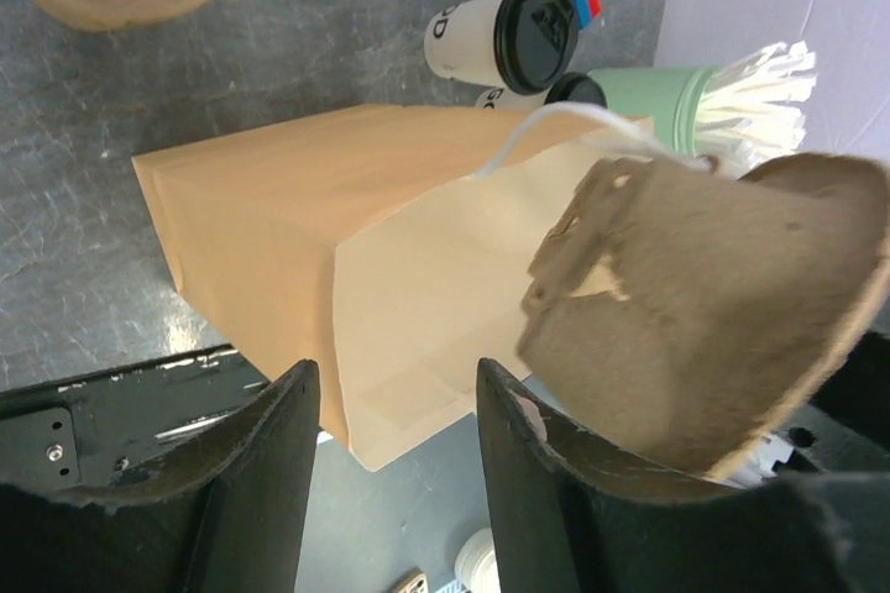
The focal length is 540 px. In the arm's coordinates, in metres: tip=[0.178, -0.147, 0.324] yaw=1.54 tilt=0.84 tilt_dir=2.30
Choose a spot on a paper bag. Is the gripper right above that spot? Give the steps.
Paper bag: pixel (265, 222)
Spot straight below the gripper: (117, 208)
Offset right in the picture ≈ 0.016 m
Offset up in the picture ≈ 0.020 m (as if seen from straight overhead; perspective puts the point's pixel below the landing spot)
Picture right, in the arm's axes = (cos(yaw), sin(yaw)) = (cos(1.54), sin(1.54)) = (0.031, 1.000)
Picture up, in the arm's axes = (-sin(yaw), cos(yaw)) = (-1.000, 0.031)
Move = offset right * picture right + offset up * picture up = 0.016 * (0.031, 1.000) + 0.020 * (-1.000, 0.031) = (-0.020, 0.017) m
New position = tip + move = (0.178, -0.147) + (-0.020, 0.017) = (0.158, -0.130) m
Distance to move = sqrt((-0.020)^2 + 0.017^2) = 0.026 m
Lined up (within 0.02 m)? 0.026 >= 0.02, so no
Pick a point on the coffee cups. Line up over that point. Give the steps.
Coffee cups: pixel (501, 43)
Spot straight below the gripper: (117, 208)
Offset right in the picture ≈ 0.275 m
Offset up in the picture ≈ 0.115 m
Picture right, in the arm's axes = (cos(yaw), sin(yaw)) = (cos(1.54), sin(1.54)) = (0.031, 1.000)
Picture up, in the arm's axes = (-sin(yaw), cos(yaw)) = (-1.000, 0.031)
Move = offset right * picture right + offset up * picture up = 0.275 * (0.031, 1.000) + 0.115 * (-1.000, 0.031) = (-0.106, 0.279) m
New position = tip + move = (0.178, -0.147) + (-0.106, 0.279) = (0.072, 0.132) m
Distance to move = sqrt((-0.106)^2 + 0.279^2) = 0.298 m
Lined up already (within 0.02 m)? 0.298 >= 0.02, so no
